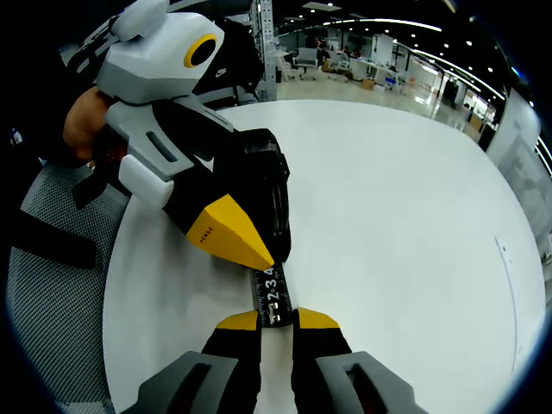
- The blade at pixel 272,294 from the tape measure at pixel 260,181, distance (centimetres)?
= 7.1
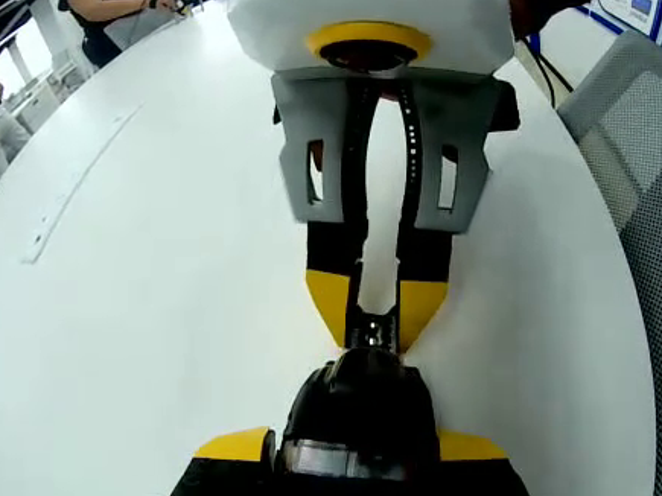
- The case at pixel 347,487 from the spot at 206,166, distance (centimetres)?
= 28.7
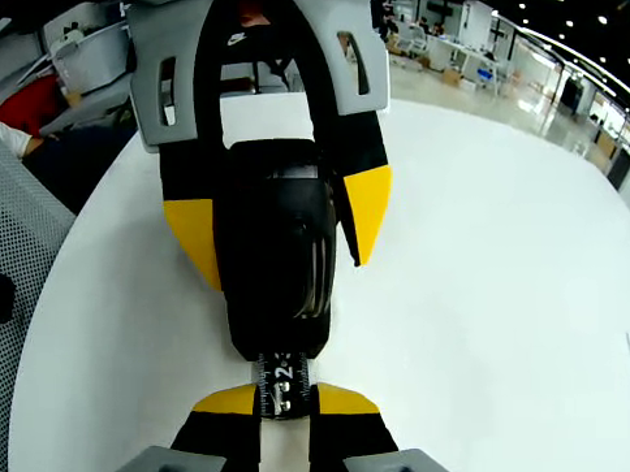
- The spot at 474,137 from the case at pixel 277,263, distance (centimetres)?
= 39.2
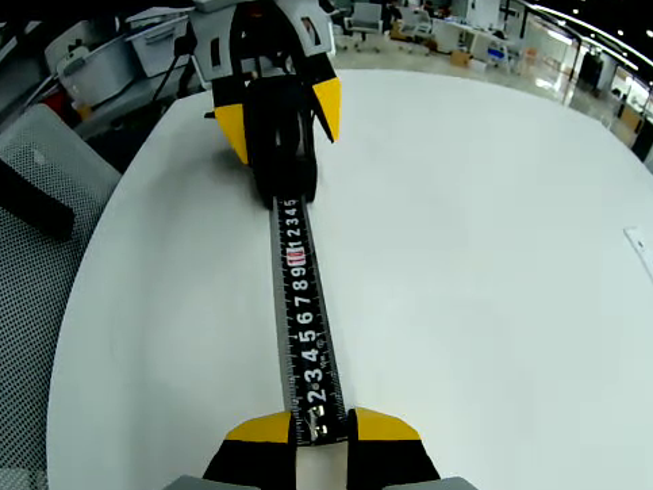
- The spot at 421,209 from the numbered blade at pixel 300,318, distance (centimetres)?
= 12.6
